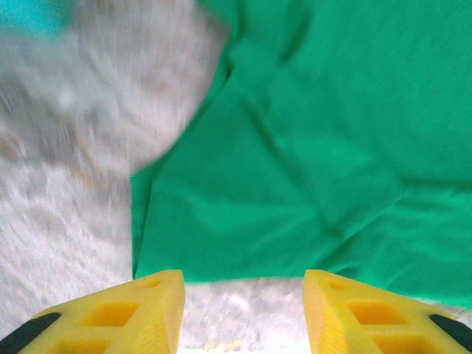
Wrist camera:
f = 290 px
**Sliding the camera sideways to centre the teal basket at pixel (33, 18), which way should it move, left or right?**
Left.

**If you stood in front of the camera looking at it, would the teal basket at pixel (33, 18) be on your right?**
Yes.

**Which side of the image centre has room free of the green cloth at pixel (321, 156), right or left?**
Left.

